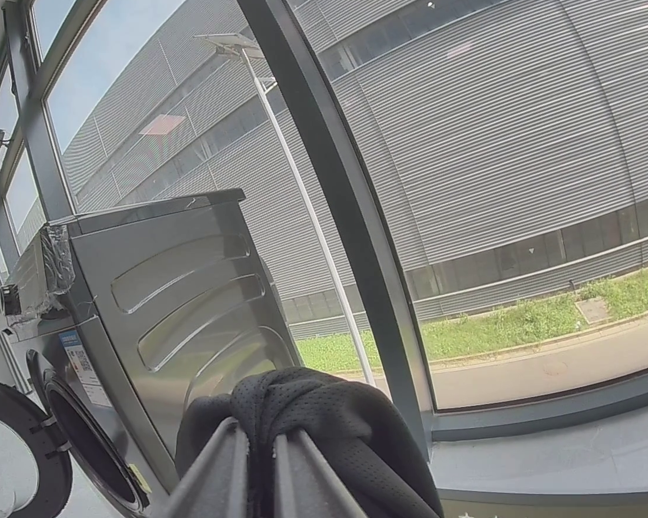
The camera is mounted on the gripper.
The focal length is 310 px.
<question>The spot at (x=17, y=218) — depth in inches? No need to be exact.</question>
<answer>69 inches</answer>
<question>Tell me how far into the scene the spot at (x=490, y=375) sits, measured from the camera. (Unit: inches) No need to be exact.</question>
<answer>30 inches</answer>
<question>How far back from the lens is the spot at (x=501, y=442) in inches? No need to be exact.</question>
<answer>28 inches</answer>
